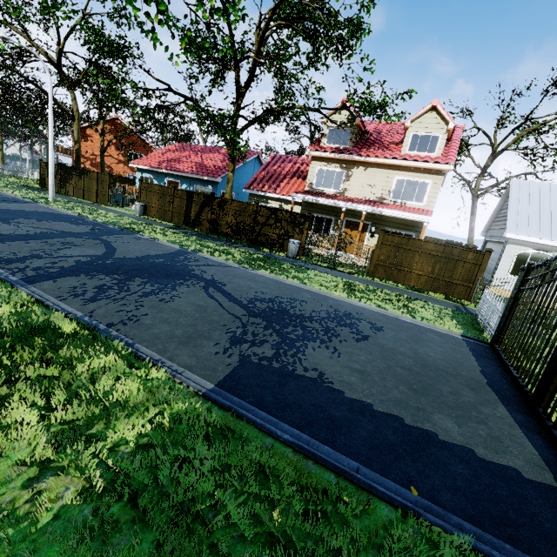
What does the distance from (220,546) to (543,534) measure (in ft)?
11.1

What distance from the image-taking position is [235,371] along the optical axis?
4.66 metres

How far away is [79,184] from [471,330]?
29.1m

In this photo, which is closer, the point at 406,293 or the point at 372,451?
the point at 372,451

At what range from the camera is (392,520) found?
2783mm

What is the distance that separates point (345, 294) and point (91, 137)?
43.0 m

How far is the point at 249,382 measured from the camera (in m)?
4.45

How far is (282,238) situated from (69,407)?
13688 mm

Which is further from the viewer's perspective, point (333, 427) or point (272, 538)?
point (333, 427)

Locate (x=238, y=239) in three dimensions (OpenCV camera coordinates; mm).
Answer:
(-2471, -2416, 17375)

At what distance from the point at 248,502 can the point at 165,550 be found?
2.35 feet

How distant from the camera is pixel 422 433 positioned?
405cm

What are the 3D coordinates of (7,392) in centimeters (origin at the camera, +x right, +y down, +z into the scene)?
(-315, 133, 323)

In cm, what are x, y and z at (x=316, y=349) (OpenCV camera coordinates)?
(81, 151, 593)

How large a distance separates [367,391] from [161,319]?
4.31 metres

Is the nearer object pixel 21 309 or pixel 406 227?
pixel 21 309

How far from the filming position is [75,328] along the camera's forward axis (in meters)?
5.00

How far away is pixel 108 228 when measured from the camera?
47.5ft

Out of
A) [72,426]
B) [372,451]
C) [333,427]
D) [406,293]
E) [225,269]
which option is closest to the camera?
[72,426]

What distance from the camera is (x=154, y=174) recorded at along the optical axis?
2602cm

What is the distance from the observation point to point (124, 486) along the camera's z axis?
8.13 feet

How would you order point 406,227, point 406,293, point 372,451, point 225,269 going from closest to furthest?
point 372,451 < point 225,269 < point 406,293 < point 406,227

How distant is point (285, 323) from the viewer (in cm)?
694
